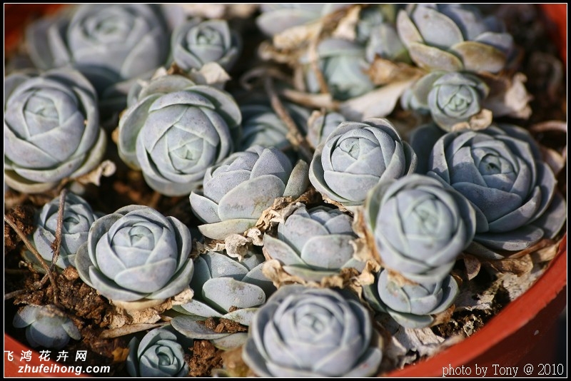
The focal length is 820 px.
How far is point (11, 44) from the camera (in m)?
0.27
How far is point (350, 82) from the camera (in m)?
0.24
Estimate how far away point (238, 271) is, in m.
0.20
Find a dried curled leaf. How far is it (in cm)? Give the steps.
Pixel: (145, 310)
Opposite edges: (110, 319), (193, 295)
Span in pixels = √((193 − 110)² + (319 − 295)²) = 86 px
Actual span ≈ 2.1 cm
Depth = focal length × actual span ÷ span in pixels = 820 × 2.1 ÷ 86 = 20.0 cm
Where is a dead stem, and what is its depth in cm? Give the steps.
Pixel: (37, 257)
Opposite edges: (6, 215), (58, 305)
Span in pixels = √((58 − 6)² + (305 − 215)²) = 104 px
Actual span ≈ 2.6 cm
Depth = focal length × actual span ÷ span in pixels = 820 × 2.6 ÷ 104 = 20.5 cm
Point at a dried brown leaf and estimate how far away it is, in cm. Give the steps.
Pixel: (128, 329)
Opposite edges: (99, 335), (165, 323)
Span in pixels = √((165 − 99)² + (335 − 323)²) = 67 px
Actual span ≈ 1.6 cm
Depth = focal length × actual span ÷ span in pixels = 820 × 1.6 ÷ 67 = 19.6 cm
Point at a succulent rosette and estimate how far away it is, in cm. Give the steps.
Pixel: (312, 336)
Opposite edges: (249, 333), (373, 340)
Span in pixels = √((373 − 249)² + (340 − 333)²) = 124 px
Actual span ≈ 2.6 cm
Depth = focal length × actual span ÷ span in pixels = 820 × 2.6 ÷ 124 = 17.2 cm
